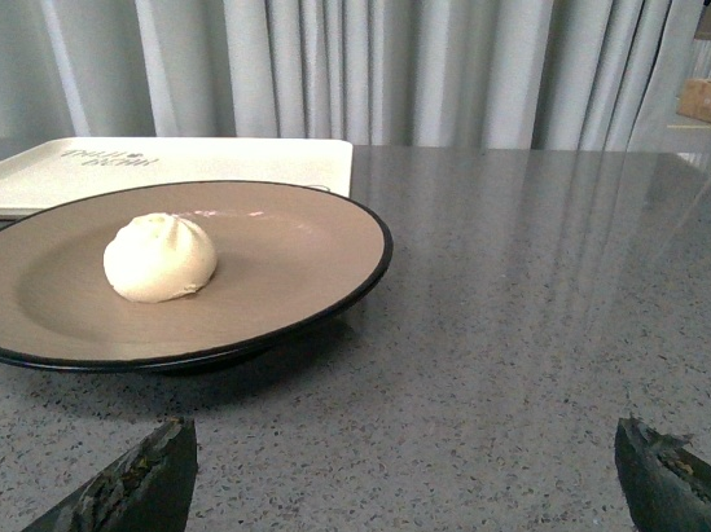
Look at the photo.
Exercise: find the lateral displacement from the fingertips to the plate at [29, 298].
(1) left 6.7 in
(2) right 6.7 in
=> 1
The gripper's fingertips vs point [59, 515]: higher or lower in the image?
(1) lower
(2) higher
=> 2
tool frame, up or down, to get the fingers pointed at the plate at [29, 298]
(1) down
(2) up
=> 1
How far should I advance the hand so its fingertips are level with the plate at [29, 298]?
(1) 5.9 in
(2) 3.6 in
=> 1
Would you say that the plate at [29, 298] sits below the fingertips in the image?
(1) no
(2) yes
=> 1
